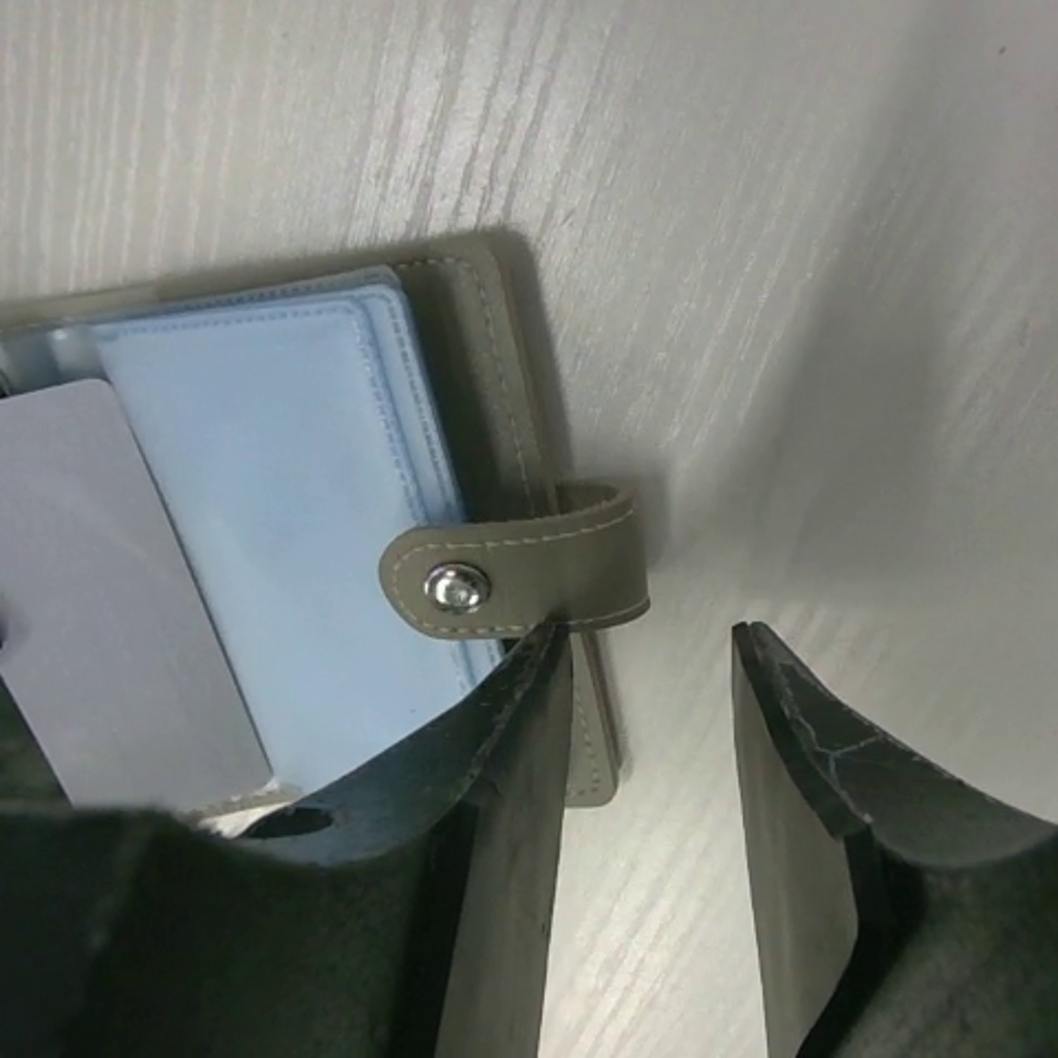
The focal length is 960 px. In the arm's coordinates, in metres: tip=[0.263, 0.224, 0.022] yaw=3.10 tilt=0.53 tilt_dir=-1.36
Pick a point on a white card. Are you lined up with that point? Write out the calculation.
White card: at (60, 552)
Spot straight below the gripper: (657, 611)
Offset right in the picture ≈ -0.100 m
Offset up in the picture ≈ 0.009 m
Picture right, in the arm's axes = (cos(yaw), sin(yaw)) = (cos(3.10), sin(3.10)) = (-0.999, 0.042)
Picture up, in the arm's axes = (-sin(yaw), cos(yaw)) = (-0.042, -0.999)
Move = offset right × picture right + offset up × picture up = -0.100 × (-0.999, 0.042) + 0.009 × (-0.042, -0.999) = (0.100, -0.013) m
Target = tip + move = (0.263, 0.224) + (0.100, -0.013) = (0.363, 0.211) m
Distance to move = √(0.100² + (-0.013)²) = 0.101 m
Lined up (within 0.02 m)? 0.101 ≥ 0.02, so no
